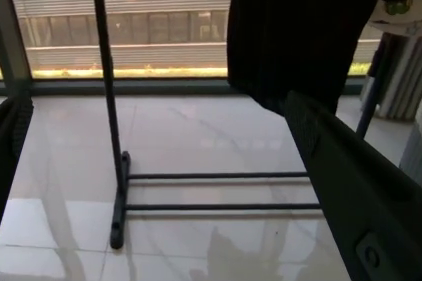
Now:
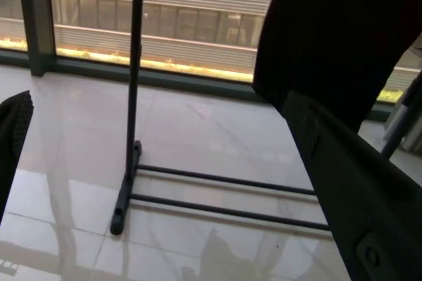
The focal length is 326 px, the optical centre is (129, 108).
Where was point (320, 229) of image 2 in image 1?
[316, 209]
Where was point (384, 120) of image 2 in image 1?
[358, 93]
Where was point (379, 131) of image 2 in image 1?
[356, 104]
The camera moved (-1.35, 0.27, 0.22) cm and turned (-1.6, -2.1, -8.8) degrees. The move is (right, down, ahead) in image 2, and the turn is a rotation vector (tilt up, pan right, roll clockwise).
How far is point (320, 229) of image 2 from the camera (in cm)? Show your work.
Same point in image 1: (316, 209)
Lens distortion: small
Corrected for the turn = (316, 209) rotated by (1.6, 2.1, 8.8) degrees = (313, 230)
Shift in x = 313 - 320 = -7 px, too small to triangulate
Estimated depth ≈ 76.4 cm
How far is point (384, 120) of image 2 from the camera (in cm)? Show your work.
Same point in image 1: (358, 93)
Lens distortion: small
Corrected for the turn = (358, 93) rotated by (1.6, 2.1, 8.8) degrees = (377, 121)
Shift in x = 377 - 384 = -7 px, too small to triangulate
Estimated depth ≈ 121.1 cm
